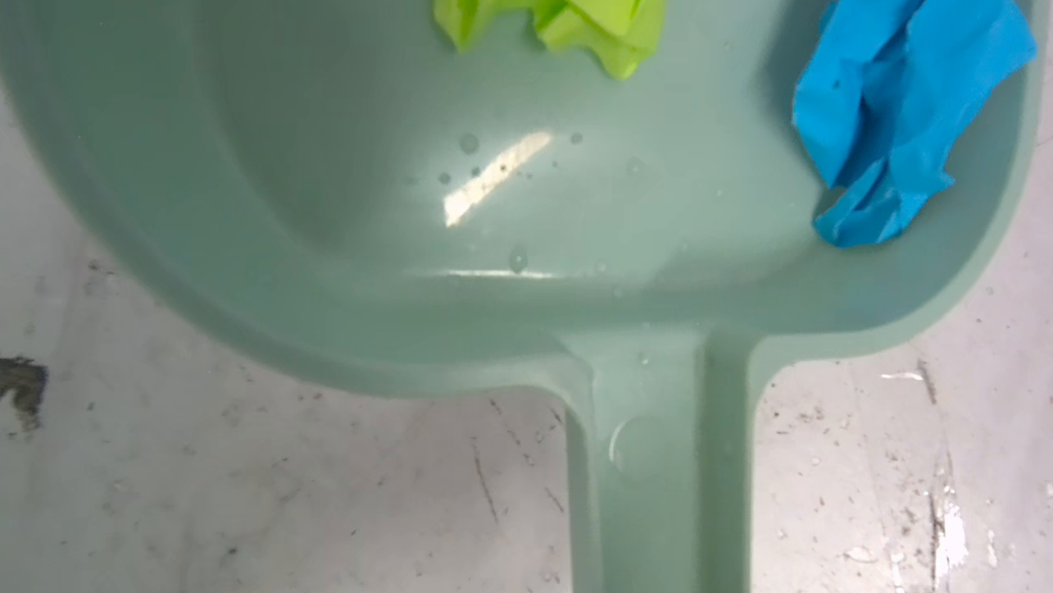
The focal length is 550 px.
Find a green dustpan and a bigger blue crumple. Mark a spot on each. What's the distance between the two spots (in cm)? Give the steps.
Green dustpan: at (642, 239), depth ≈ 11.1 cm
Bigger blue crumple: at (926, 37), depth ≈ 9.1 cm
Difference in the image plane ≈ 5.3 cm
Depth difference = 11.1 − 9.1 = 2.0 cm
Straight-line distance = √(difference in the image plane² + depth difference²) = √(5.3² + 2.0²) = 5.7 cm
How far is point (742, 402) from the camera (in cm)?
8.2
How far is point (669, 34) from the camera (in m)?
0.108
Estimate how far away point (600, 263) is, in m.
0.109
